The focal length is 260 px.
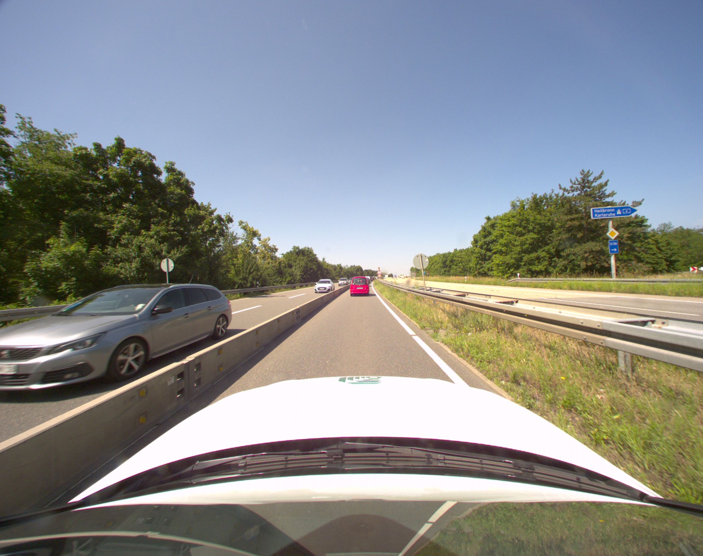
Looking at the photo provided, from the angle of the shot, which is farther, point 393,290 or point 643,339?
point 393,290

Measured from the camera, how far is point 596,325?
3.08 meters

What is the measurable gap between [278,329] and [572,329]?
6.08 meters

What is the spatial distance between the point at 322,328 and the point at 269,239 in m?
42.5

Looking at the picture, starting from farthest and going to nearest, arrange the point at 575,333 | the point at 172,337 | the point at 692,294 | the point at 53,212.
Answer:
1. the point at 53,212
2. the point at 692,294
3. the point at 172,337
4. the point at 575,333

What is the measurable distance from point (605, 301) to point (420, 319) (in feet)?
24.7

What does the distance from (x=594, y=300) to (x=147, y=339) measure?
1486 centimetres

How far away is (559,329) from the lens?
367 centimetres

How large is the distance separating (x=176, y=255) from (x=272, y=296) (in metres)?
7.89

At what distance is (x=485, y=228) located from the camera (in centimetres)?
4481

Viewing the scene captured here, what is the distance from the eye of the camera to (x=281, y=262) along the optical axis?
157 feet

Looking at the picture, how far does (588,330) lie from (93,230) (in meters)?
24.9

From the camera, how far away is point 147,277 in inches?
682

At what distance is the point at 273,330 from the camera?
6.52 meters

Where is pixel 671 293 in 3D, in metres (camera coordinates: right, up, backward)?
(14.99, -0.79, -12.51)

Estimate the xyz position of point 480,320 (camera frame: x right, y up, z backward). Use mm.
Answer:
(3304, -1159, -6992)

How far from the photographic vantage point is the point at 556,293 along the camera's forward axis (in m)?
14.8

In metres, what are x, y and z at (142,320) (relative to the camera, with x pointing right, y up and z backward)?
(-3.89, -0.79, -4.78)

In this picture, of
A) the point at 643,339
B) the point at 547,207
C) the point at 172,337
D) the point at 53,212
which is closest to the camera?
the point at 643,339

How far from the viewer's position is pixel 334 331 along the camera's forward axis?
25.2 feet

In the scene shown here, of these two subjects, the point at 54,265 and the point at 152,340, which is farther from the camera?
the point at 54,265

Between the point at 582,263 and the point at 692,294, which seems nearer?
the point at 692,294

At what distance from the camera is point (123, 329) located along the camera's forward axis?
15.2ft
